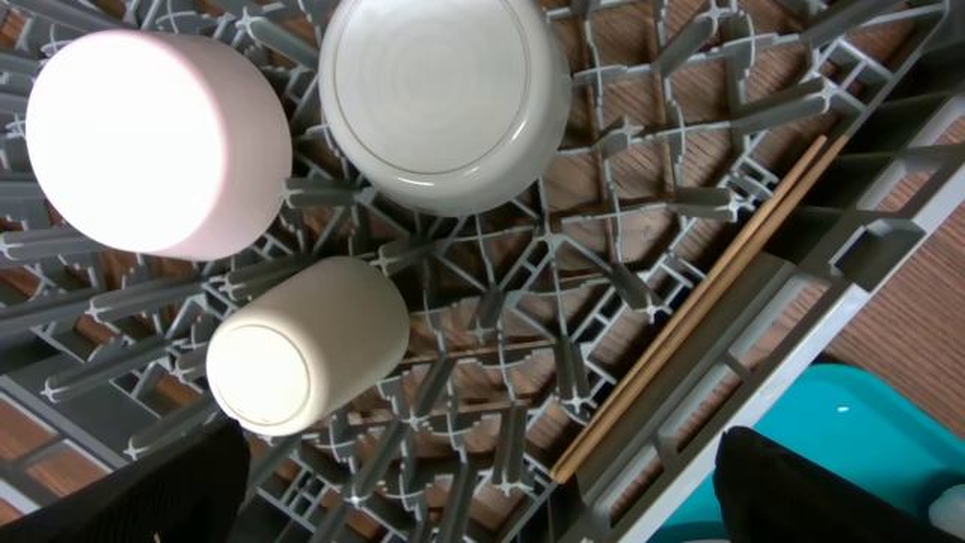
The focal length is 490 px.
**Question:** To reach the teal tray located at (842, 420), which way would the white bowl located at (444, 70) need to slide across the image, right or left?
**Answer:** Right

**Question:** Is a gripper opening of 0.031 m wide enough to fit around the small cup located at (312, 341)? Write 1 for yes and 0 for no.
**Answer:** 0

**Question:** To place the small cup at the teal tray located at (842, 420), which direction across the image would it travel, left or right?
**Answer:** Right

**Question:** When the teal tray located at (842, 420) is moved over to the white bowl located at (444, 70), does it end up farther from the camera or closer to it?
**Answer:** Closer

